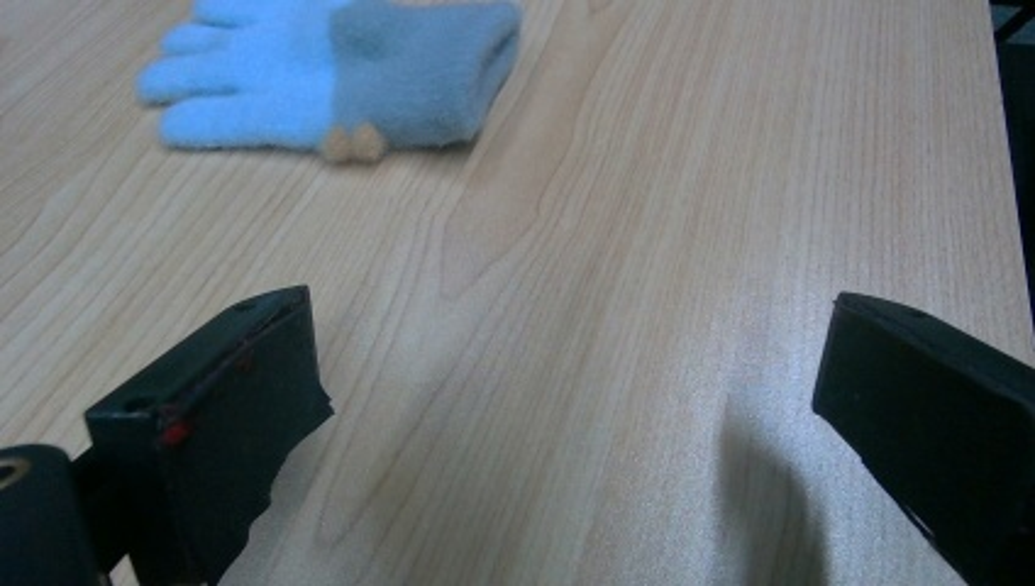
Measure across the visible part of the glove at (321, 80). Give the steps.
Actual span ≈ 12.6 cm
Endpoints: (137, 80), (506, 80)
Span in pixels = 506 - 137 = 369 px
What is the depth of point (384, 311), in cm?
13.0
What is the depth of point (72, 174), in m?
0.165
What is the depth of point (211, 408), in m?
0.064
